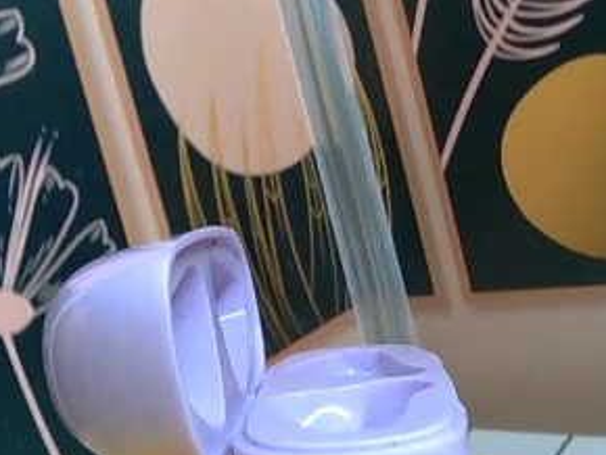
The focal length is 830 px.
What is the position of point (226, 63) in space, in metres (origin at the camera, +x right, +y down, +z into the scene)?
(-0.069, -0.151, 0.759)

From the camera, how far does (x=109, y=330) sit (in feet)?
0.239

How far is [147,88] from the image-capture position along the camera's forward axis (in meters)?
0.689

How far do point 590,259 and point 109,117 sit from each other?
43.4 cm

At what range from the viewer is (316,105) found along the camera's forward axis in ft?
2.749

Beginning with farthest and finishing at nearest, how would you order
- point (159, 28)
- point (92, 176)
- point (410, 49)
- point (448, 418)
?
point (410, 49), point (159, 28), point (92, 176), point (448, 418)

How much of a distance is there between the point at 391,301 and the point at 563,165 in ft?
0.776

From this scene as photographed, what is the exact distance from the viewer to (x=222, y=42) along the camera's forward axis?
0.760 m

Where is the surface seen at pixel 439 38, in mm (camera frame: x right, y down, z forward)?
(129, -178, 766)

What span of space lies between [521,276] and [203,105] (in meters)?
0.337

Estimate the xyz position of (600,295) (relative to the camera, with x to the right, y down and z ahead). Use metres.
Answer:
(0.270, 0.061, 0.736)

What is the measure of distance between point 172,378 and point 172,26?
2.227 ft

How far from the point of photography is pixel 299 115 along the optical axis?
2.734ft

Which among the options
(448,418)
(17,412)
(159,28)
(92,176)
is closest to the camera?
(448,418)

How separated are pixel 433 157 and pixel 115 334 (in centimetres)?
75.2

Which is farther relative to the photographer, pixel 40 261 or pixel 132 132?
pixel 132 132

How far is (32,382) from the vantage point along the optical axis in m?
0.588

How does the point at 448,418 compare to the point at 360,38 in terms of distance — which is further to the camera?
the point at 360,38

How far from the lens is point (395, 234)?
2.821 ft

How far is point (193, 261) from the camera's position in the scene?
83 mm

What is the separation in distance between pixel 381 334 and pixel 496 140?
0.243 meters

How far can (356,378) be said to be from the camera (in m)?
0.078

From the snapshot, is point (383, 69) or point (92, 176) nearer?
point (92, 176)
